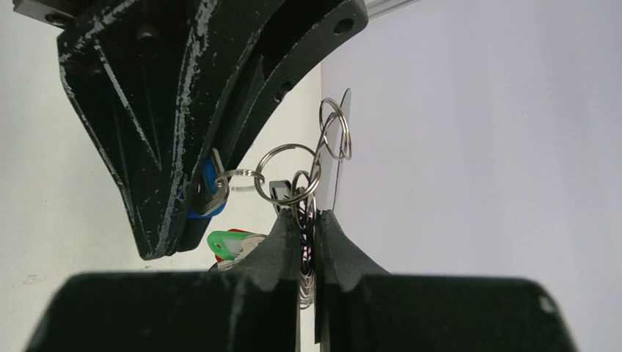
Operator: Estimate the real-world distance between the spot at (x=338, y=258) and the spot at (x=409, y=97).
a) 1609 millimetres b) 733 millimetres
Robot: b
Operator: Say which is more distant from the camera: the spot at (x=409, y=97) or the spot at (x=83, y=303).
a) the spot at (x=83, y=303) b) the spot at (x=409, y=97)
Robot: b
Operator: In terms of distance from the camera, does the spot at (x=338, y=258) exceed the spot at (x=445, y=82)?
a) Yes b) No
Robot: b
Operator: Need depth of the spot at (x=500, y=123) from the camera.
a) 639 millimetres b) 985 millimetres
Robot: a
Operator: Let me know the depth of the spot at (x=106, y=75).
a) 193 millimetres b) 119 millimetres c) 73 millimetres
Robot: b
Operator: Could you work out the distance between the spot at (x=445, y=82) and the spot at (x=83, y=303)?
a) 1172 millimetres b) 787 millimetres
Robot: b
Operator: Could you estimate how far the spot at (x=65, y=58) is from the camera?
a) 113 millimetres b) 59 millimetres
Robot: a
